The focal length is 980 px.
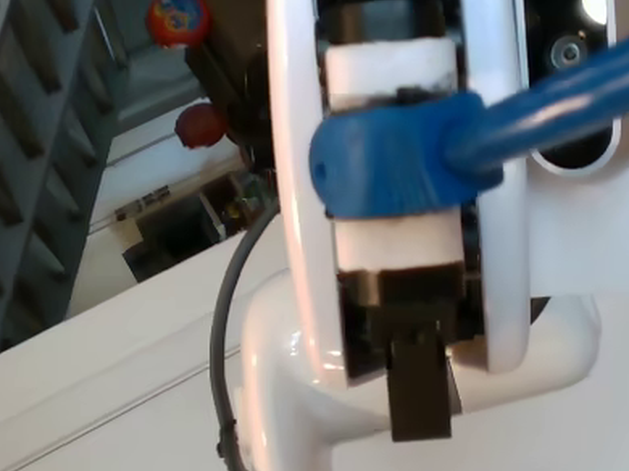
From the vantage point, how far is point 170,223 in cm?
356.8

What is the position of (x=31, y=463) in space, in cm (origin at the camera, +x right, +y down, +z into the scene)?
(-30.8, 25.0, 110.4)

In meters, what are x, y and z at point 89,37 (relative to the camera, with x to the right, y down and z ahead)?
(-0.717, -0.633, 3.233)

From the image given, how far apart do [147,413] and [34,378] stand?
0.13 m

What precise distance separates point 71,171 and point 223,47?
0.66m

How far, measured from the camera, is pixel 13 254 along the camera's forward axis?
278.8cm

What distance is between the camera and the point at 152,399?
1.14 m

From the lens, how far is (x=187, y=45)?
10.002ft

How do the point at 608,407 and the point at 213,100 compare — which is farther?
the point at 213,100

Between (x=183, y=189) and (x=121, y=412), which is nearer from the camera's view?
(x=121, y=412)

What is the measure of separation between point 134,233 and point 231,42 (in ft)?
3.03

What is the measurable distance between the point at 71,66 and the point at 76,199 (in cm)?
44.8

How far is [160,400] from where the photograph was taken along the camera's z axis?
1133 mm

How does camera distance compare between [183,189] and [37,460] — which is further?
[183,189]

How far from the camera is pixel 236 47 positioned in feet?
9.50

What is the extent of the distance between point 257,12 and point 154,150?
34.30 inches

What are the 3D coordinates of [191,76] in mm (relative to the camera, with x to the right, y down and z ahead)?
(-448, -580, 3639)

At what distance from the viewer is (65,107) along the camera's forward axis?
3065 mm

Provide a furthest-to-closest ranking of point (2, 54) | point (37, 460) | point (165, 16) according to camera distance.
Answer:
1. point (165, 16)
2. point (2, 54)
3. point (37, 460)

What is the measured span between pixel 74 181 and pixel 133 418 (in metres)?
2.24

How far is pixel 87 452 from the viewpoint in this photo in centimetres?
111.3

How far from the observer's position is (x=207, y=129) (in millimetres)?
3439

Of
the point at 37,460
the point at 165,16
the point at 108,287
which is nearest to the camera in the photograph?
the point at 37,460
